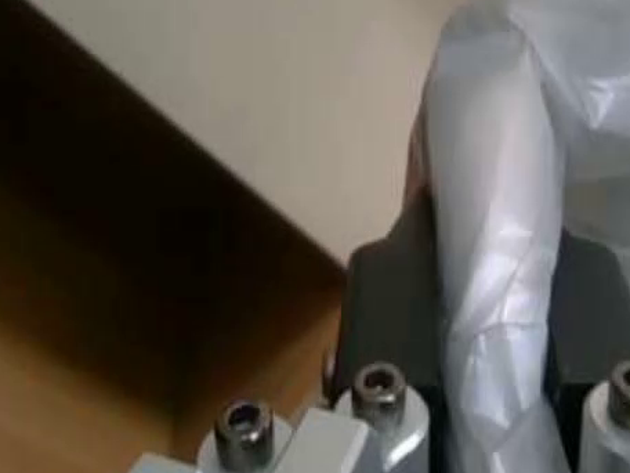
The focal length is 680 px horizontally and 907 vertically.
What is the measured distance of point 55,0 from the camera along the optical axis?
0.925 ft

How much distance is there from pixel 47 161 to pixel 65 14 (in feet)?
1.10

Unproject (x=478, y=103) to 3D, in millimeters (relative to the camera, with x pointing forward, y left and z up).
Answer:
(116, -29, 18)

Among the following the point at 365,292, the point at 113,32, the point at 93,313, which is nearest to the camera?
the point at 365,292

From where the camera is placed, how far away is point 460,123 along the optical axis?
0.12 meters

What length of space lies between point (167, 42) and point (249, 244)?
0.859ft

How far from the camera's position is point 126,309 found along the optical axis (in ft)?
1.85

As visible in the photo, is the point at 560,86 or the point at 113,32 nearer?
the point at 560,86

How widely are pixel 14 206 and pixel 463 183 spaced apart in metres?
0.50

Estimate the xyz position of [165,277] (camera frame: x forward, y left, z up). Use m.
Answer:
(0.615, 0.129, -0.026)

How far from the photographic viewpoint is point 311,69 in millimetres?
297

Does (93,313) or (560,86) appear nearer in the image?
(560,86)

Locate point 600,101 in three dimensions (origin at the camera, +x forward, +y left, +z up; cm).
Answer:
(12.5, -5.5, 2.0)

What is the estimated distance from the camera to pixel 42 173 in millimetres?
584

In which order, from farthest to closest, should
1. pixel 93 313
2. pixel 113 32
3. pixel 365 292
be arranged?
pixel 93 313
pixel 113 32
pixel 365 292

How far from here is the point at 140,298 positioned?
1.914ft

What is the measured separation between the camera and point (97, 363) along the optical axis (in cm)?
51.4

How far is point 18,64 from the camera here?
0.60 meters

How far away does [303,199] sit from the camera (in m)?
0.32

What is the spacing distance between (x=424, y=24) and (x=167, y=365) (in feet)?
1.14

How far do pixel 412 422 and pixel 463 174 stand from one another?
0.04 m

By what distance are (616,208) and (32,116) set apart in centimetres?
56.7
